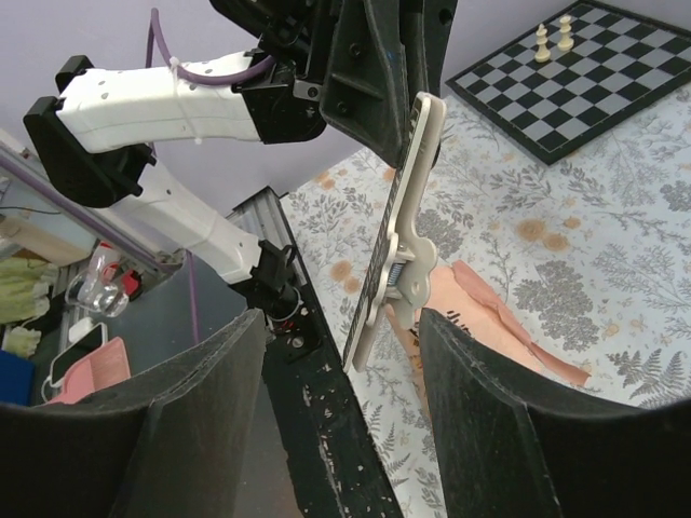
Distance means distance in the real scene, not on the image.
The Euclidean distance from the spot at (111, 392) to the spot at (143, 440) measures 0.9 inches.
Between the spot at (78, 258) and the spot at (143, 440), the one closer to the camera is the spot at (143, 440).
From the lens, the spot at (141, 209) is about 19.3 inches away.
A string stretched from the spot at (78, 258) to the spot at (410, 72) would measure 41.7 inches.
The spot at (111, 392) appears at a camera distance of 3.0 inches.
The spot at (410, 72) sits 8.0 inches from the camera.
